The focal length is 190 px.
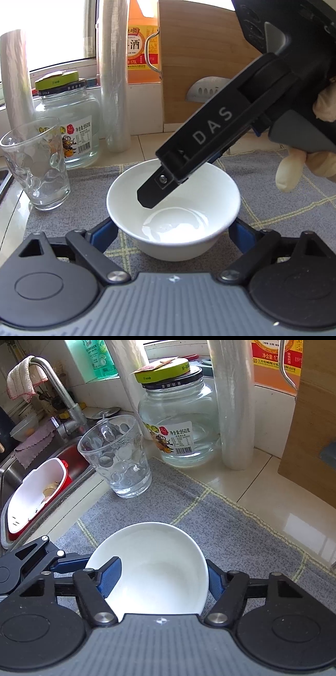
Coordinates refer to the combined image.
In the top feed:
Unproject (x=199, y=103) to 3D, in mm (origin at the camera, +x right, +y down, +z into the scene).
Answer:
(51, -107, 302)

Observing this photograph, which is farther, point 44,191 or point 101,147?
point 101,147

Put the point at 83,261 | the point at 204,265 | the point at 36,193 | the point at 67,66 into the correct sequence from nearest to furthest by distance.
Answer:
the point at 83,261 < the point at 204,265 < the point at 36,193 < the point at 67,66

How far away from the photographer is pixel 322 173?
0.111 m

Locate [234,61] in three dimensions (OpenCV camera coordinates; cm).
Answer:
(12.2, -20.0, 30.4)

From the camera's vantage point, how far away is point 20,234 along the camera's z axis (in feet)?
0.542

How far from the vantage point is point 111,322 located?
3.9 cm

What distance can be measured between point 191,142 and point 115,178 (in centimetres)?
20.1

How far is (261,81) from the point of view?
0.080m

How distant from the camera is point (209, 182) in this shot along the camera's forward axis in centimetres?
17.1

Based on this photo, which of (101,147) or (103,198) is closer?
(103,198)

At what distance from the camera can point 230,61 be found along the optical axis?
0.990 ft

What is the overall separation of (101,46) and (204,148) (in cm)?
25.6

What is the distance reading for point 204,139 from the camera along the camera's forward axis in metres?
0.088

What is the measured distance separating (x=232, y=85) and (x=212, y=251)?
14.5 cm

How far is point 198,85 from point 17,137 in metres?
0.283

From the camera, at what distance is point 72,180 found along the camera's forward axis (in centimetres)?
26.3

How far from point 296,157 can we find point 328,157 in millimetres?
27

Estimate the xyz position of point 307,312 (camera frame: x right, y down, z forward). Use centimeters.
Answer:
(3.9, 4.1, 3.1)

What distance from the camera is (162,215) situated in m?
0.173

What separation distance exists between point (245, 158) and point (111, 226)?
0.270 m

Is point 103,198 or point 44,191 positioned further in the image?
point 103,198

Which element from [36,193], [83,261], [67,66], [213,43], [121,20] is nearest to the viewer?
[83,261]
